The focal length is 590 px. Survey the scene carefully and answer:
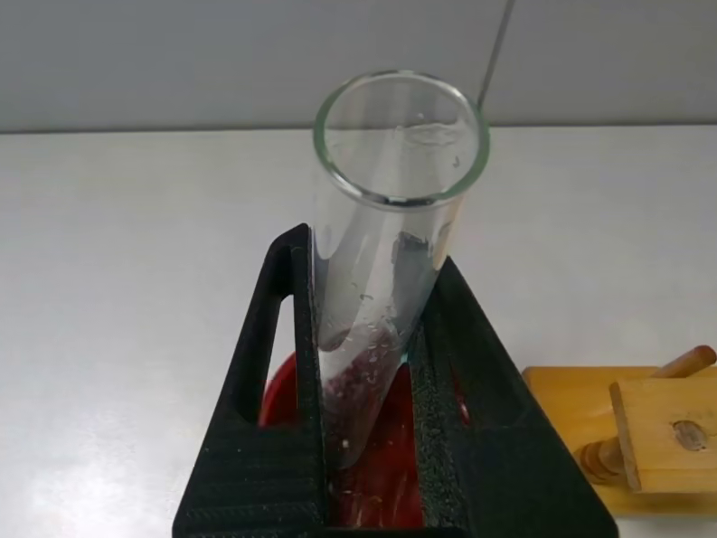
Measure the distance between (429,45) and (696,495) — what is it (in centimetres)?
24.6

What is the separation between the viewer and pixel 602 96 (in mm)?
353

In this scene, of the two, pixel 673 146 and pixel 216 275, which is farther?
pixel 673 146

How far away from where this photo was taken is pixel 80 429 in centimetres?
27.1

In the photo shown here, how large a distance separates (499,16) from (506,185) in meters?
0.093

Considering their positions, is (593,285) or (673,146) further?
(673,146)

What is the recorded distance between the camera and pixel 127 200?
33.6 cm

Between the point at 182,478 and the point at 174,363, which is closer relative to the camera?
the point at 182,478

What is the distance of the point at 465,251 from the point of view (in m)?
0.326

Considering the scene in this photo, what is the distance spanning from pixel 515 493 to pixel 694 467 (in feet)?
0.482

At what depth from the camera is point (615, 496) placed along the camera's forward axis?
25.6 centimetres

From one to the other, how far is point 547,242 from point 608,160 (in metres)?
0.073

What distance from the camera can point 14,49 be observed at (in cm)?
30.2

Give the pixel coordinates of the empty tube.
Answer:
(387, 245)

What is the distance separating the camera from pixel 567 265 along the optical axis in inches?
12.75

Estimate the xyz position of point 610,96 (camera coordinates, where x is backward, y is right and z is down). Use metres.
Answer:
(-0.353, 0.146, -0.101)

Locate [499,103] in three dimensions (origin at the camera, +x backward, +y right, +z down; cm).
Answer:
(-35.5, 8.3, -9.9)

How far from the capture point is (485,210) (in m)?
0.339
